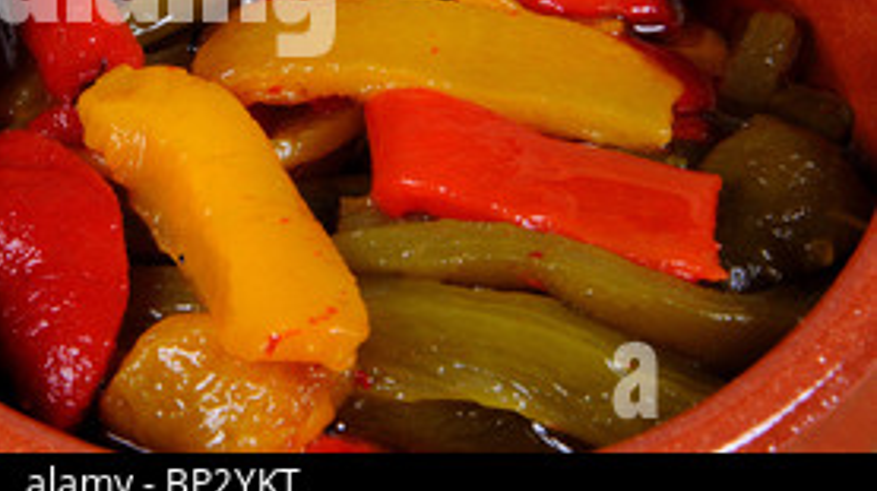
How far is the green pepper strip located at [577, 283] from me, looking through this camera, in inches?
11.3 in.
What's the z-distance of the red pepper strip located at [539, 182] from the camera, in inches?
Roughly 11.6 in.
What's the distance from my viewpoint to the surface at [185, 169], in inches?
11.5 in from the camera.
